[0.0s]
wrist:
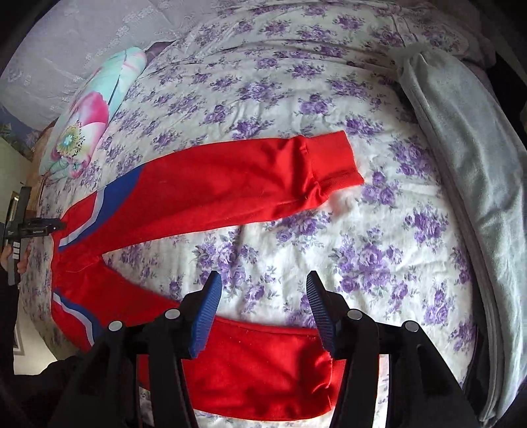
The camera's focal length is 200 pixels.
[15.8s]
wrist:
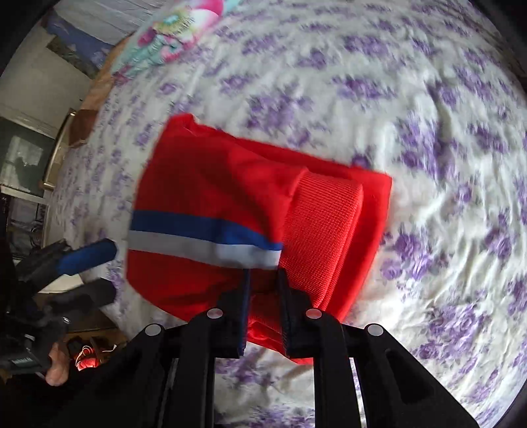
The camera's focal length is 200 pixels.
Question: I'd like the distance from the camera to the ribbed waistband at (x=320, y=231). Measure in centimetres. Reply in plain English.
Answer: Looks like 11.0 cm.

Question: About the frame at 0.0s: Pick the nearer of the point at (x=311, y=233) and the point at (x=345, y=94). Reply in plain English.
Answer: The point at (x=311, y=233) is nearer the lens.

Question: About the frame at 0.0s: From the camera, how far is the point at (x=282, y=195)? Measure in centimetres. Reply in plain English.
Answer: Close to 22.3 cm.

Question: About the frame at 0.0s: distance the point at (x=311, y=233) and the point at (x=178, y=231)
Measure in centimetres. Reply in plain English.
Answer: 16.1 cm or so.

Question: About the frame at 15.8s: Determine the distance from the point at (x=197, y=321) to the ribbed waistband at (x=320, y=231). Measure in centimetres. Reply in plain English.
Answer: 7.8 cm or so.

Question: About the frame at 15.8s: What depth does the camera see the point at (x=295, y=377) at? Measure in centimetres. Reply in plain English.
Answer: 12.7 cm, roughly.

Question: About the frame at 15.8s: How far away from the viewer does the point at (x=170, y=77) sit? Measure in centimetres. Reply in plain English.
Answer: 27.8 cm or so.

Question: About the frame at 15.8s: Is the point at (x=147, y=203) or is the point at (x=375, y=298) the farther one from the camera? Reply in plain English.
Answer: It's the point at (x=147, y=203).

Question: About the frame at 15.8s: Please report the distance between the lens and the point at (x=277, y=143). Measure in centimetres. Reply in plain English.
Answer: Roughly 17.6 cm from the viewpoint.

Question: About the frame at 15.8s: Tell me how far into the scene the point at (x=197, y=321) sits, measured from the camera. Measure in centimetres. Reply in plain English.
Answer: It's 7.1 cm away.

